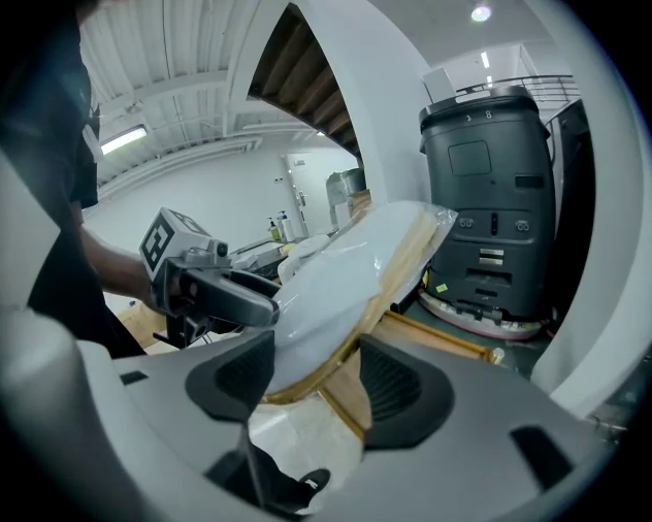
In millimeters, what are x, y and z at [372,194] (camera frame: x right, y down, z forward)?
(225, -317, 696)

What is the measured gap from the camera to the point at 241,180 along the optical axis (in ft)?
8.284

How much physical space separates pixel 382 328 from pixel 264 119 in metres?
3.204

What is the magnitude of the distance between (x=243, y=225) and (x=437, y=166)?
296.1 cm

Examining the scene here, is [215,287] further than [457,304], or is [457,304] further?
[457,304]

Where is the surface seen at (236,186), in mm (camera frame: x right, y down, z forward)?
(-1657, -1404, 2497)

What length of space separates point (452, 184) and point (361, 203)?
0.881 meters

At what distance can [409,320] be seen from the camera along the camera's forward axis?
390 millimetres

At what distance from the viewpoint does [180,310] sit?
12.6cm

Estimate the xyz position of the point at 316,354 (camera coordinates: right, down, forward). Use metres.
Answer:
(-0.006, 0.059, 0.089)

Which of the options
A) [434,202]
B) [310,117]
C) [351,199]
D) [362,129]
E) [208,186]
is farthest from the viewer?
[208,186]

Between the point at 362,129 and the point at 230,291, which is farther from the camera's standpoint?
the point at 362,129

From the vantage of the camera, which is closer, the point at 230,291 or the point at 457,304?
the point at 230,291

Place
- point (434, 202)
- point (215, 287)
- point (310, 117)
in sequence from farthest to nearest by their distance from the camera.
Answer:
point (310, 117)
point (434, 202)
point (215, 287)

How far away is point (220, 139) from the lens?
1.958m

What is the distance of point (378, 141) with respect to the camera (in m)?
0.569

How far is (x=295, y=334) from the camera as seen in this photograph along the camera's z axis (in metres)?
0.094

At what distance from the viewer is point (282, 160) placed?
287.6 cm

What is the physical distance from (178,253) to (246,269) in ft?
1.682

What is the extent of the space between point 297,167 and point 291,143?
22.70 inches

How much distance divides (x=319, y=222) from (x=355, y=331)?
354.8cm

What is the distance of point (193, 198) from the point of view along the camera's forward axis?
2.106 metres

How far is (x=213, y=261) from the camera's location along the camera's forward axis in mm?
168
